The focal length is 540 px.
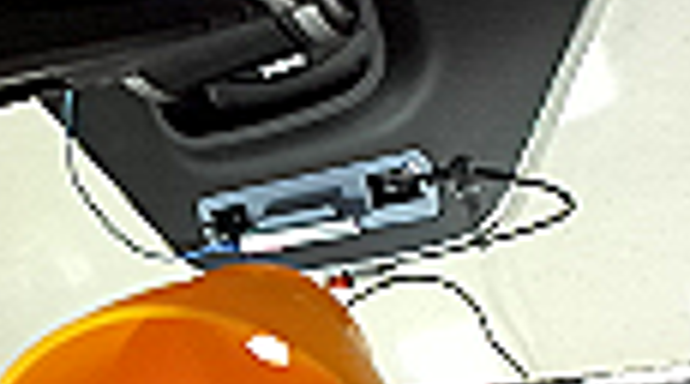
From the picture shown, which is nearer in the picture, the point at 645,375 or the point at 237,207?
the point at 237,207

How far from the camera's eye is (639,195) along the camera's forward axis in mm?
692

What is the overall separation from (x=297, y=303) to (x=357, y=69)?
1.078ft

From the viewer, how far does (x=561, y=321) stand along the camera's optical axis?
785mm

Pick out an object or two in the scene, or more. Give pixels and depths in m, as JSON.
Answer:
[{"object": "yellow bowl", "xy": [195, 381], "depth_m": 0.173}]

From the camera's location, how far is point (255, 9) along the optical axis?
314 millimetres

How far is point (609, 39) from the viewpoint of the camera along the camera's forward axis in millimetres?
640

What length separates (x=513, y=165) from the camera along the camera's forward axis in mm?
393

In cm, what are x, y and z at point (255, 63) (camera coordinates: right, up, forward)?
(-6.6, 9.4, 39.2)

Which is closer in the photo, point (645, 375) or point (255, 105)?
point (255, 105)

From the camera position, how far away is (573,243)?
740mm

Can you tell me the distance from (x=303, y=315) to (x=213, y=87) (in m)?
0.40

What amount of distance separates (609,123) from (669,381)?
0.37 meters

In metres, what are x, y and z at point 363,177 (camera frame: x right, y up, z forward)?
(0.013, 0.012, 0.431)

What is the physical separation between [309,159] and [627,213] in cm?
45.8

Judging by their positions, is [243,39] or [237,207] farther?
[237,207]

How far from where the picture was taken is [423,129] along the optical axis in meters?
0.41

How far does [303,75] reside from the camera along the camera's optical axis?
1.561 ft
